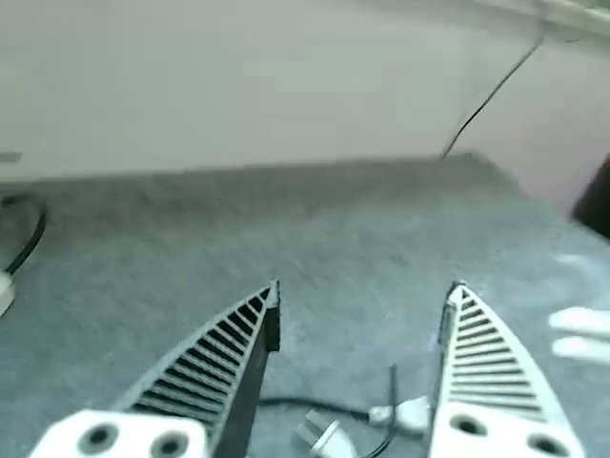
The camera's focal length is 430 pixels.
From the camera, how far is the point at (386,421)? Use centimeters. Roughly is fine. 29 cm
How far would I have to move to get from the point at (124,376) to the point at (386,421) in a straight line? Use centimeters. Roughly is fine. 17 cm
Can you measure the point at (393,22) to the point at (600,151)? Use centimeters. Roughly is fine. 66 cm
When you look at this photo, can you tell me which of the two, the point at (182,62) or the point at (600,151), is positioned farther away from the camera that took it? the point at (600,151)
